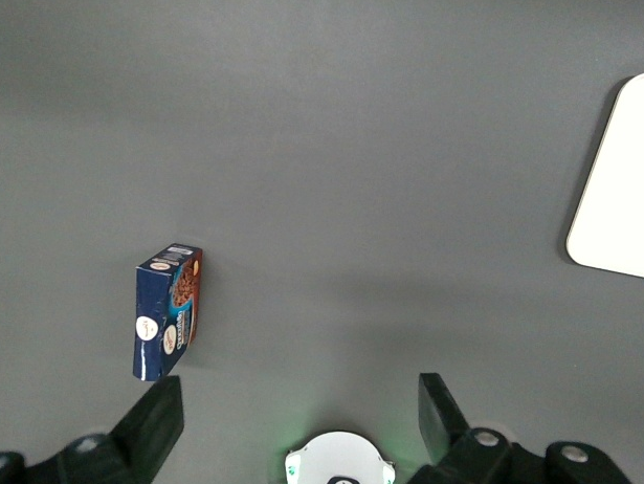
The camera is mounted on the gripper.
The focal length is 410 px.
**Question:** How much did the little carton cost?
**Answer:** The photo can't tell me what it cost.

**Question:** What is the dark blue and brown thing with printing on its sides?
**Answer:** A small food carton

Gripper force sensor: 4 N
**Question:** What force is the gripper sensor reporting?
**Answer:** It is reporting 4 N.

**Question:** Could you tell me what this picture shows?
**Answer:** A robot gripper's black fingers reach over a plain grey surface with a small printed carton on it and a white, round-cornered object at the right edge.

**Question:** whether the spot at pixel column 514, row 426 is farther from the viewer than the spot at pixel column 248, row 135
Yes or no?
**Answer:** Yes.

